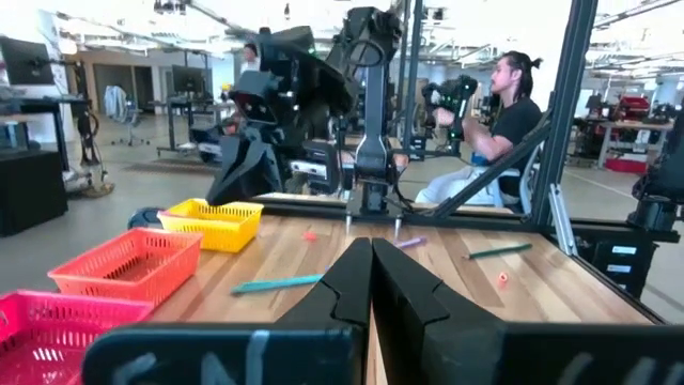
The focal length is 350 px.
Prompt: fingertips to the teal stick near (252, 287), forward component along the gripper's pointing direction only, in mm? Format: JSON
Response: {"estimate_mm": 312}

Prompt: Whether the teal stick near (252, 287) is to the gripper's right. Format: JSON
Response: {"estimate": false}

